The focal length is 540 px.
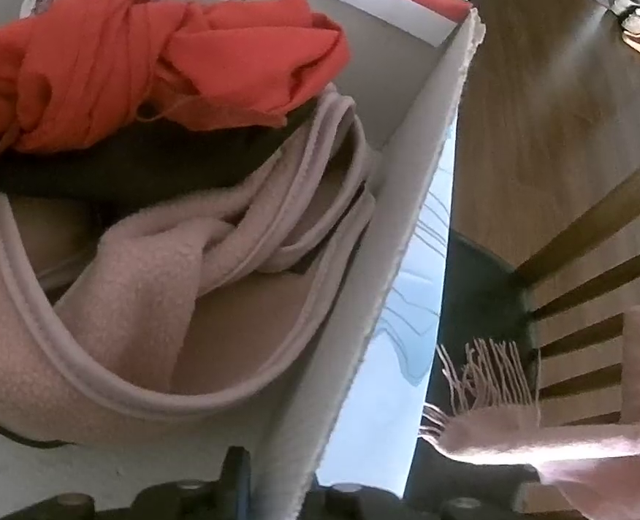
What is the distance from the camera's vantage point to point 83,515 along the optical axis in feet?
0.23

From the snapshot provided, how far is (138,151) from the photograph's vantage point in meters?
0.15

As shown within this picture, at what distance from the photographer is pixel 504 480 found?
524mm

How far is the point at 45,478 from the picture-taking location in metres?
0.18

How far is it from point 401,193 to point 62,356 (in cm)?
10.9

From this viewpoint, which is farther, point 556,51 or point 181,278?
point 556,51

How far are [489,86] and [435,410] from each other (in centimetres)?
125.3

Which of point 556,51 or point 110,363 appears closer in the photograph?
point 110,363

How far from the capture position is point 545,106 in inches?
60.79

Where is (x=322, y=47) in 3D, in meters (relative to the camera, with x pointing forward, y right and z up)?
(0.154, 0.002, 0.064)

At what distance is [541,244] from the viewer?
1.27m

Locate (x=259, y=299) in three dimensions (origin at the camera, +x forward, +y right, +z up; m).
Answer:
(0.180, -0.020, -0.013)

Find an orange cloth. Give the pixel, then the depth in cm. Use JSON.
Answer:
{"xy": [107, 71], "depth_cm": 13.0}

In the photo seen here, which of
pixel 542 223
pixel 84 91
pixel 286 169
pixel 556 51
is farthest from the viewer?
pixel 556 51

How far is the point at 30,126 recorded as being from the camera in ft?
0.42

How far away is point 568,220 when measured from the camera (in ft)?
4.41

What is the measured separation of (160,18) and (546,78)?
176.8cm

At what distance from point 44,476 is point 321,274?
0.13 metres
